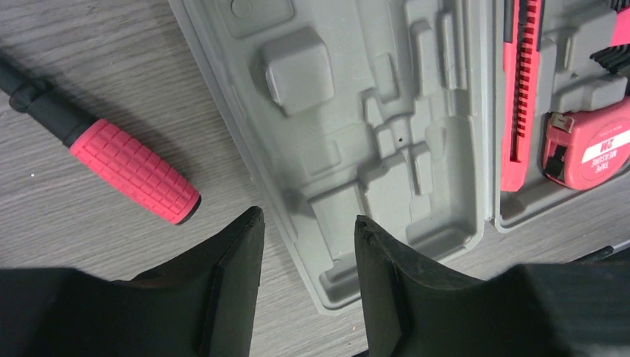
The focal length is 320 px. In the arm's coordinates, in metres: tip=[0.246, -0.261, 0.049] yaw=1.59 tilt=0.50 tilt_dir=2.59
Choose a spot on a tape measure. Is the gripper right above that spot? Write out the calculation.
Tape measure: at (587, 145)
Spot straight below the gripper: (292, 189)
Offset right in the image ≈ 0.184 m
Offset up in the image ≈ 0.015 m
Image right, in the arm's axes = (cos(yaw), sin(yaw)) = (cos(1.59), sin(1.59)) = (-0.019, 1.000)
Image up, in the arm's axes = (-sin(yaw), cos(yaw)) = (-1.000, -0.019)
Move = offset right · image right + offset up · image up = 0.184 · (-0.019, 1.000) + 0.015 · (-1.000, -0.019) = (-0.018, 0.184) m
Target = tip + move = (0.246, -0.261) + (-0.018, 0.184) = (0.228, -0.077) m
Length of the move = √((-0.018)² + 0.184²) = 0.185 m
Lined up (within 0.02 m)? 0.185 ≥ 0.02, so no
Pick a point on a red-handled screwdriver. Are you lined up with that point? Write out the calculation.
Red-handled screwdriver: at (114, 155)
Spot straight below the gripper: (292, 189)
Offset right in the image ≈ -0.076 m
Offset up in the image ≈ 0.033 m
Image right, in the arm's axes = (cos(yaw), sin(yaw)) = (cos(1.59), sin(1.59)) = (-0.019, 1.000)
Image up, in the arm's axes = (-sin(yaw), cos(yaw)) = (-1.000, -0.019)
Move = offset right · image right + offset up · image up = -0.076 · (-0.019, 1.000) + 0.033 · (-1.000, -0.019) = (-0.032, -0.077) m
Target = tip + move = (0.246, -0.261) + (-0.032, -0.077) = (0.214, -0.338) m
Length of the move = √((-0.032)² + (-0.077)²) = 0.083 m
Lined up (within 0.02 m)? 0.083 ≥ 0.02, so no
